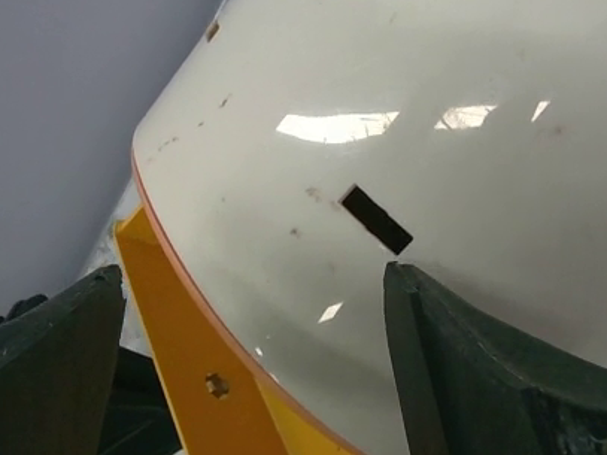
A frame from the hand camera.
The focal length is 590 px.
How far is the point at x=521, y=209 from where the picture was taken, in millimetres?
Approx. 154 mm
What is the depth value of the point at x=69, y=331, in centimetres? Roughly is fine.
Approx. 11 cm
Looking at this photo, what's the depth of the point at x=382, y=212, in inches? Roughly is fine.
Approx. 6 in
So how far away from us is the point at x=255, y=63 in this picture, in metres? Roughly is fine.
Approx. 0.19 m
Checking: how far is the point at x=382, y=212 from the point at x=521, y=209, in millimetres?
Approx. 36 mm
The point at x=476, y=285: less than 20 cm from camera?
Yes
